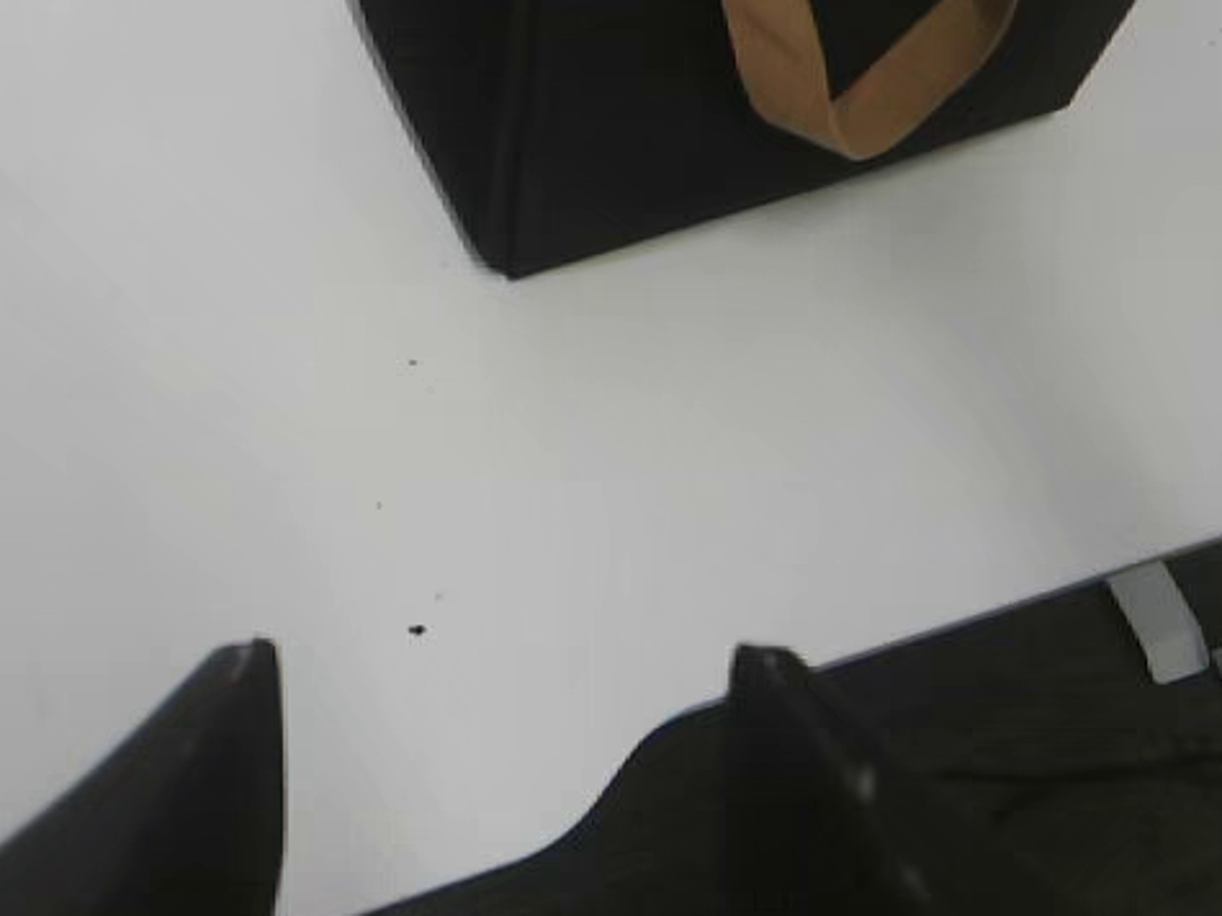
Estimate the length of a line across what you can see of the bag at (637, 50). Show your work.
True size ≈ 26.0 cm
Endpoints: (379, 50), (1102, 50)
Size in the image = 1102 − 379 = 723 px
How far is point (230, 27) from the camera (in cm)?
48.1
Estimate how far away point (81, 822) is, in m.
0.09
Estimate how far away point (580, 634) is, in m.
0.38
